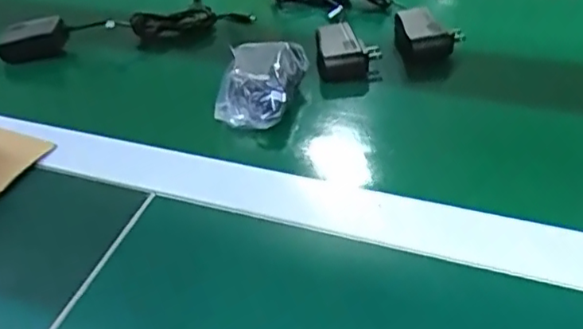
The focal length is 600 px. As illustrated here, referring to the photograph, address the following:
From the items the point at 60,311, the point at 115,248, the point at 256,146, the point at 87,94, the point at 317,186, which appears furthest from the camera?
the point at 87,94

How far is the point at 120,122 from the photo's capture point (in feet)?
2.698

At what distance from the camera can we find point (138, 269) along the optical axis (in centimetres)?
43.1

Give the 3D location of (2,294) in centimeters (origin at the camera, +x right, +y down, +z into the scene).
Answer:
(-19.3, 8.7, 39.5)

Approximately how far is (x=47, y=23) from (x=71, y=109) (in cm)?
15.1

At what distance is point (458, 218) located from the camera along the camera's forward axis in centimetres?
45.5

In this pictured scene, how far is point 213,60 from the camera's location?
720mm

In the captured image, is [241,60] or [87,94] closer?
[241,60]

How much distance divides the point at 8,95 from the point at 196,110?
0.782 feet

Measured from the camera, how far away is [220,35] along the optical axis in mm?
689

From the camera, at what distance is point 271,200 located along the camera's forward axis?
485mm

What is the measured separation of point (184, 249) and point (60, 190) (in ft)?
0.431

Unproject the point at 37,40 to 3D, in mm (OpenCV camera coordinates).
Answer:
(-272, -133, 639)

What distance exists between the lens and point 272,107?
51.6 cm

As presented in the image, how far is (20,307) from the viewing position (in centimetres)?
38.9

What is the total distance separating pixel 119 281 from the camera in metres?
0.425

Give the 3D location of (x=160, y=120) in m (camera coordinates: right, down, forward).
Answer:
(-0.184, -0.061, 0.841)

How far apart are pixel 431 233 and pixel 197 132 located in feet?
1.635

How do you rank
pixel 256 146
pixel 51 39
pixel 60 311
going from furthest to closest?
1. pixel 51 39
2. pixel 256 146
3. pixel 60 311

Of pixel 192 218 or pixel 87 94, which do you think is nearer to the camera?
pixel 192 218

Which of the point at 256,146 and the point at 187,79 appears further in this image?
the point at 187,79

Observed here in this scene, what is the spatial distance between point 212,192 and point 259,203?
41 mm

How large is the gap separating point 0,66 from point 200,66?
0.756 feet
